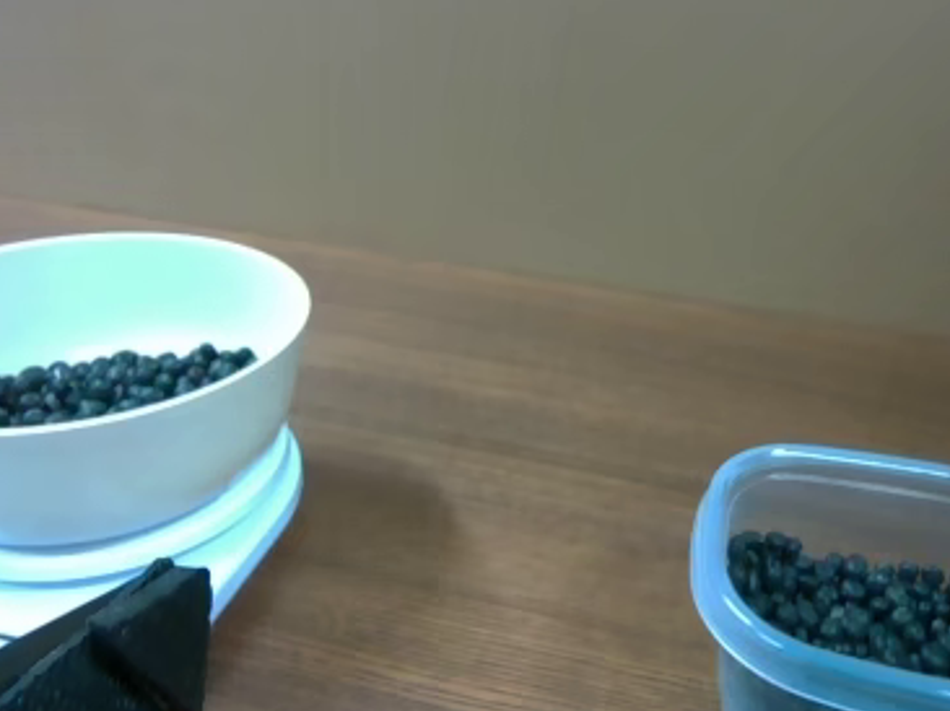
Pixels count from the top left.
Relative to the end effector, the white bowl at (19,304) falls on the left.
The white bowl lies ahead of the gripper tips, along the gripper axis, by ten inches.
